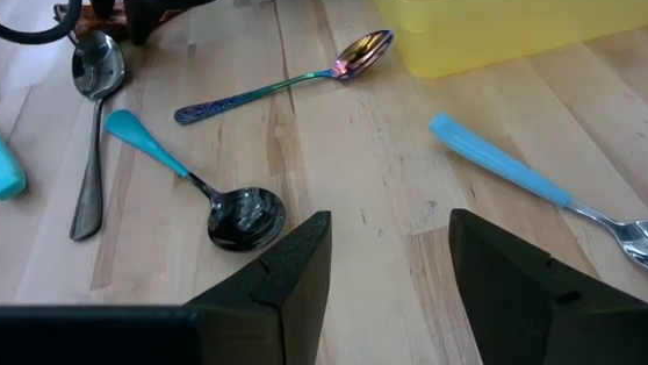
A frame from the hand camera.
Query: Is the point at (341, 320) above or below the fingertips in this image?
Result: Below
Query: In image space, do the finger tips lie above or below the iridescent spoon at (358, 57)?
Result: Below
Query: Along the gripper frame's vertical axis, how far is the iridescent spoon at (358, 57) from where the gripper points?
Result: 3.1 centimeters up
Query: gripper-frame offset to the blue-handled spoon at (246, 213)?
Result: 7.1 centimeters left; 4.3 centimeters down; 8.8 centimeters forward
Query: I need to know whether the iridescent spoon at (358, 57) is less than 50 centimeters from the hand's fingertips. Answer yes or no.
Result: Yes
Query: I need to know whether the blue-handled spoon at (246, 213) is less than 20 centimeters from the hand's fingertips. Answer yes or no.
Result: Yes
